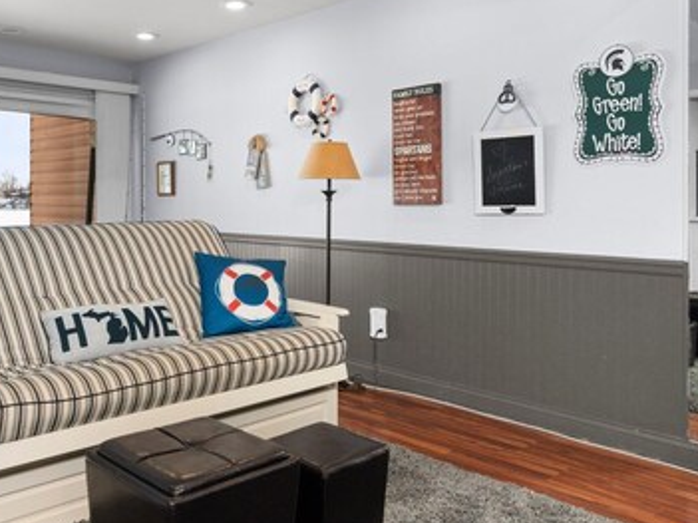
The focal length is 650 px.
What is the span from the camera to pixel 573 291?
10.6 ft

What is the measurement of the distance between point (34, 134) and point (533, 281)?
4.17 meters

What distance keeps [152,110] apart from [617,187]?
3.94 m

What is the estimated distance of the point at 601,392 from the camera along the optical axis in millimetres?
3182

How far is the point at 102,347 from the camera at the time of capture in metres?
2.43

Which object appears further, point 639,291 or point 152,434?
point 639,291

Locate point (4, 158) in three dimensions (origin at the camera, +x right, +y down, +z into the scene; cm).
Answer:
(-283, -84, 496)

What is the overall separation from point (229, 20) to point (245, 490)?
3.59 m

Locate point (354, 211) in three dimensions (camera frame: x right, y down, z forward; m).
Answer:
(0.02, -0.31, 4.03)

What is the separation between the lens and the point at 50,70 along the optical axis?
16.8 feet

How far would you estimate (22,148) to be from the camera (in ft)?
16.7

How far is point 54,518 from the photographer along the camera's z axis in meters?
2.08

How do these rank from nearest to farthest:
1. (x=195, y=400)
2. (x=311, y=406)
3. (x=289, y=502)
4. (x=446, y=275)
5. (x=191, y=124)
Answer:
(x=289, y=502) → (x=195, y=400) → (x=311, y=406) → (x=446, y=275) → (x=191, y=124)

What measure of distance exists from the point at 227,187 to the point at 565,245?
2553 millimetres

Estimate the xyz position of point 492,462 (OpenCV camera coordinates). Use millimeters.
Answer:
(574, 824, 2886)

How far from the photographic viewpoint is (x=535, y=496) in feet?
8.34

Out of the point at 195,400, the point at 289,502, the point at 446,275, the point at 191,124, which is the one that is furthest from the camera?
the point at 191,124

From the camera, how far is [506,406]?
3.45 m

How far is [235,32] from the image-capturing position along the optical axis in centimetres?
471

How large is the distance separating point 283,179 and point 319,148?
80cm

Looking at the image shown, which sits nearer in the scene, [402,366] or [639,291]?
[639,291]

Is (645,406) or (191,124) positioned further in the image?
(191,124)

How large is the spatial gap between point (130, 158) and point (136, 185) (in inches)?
10.2
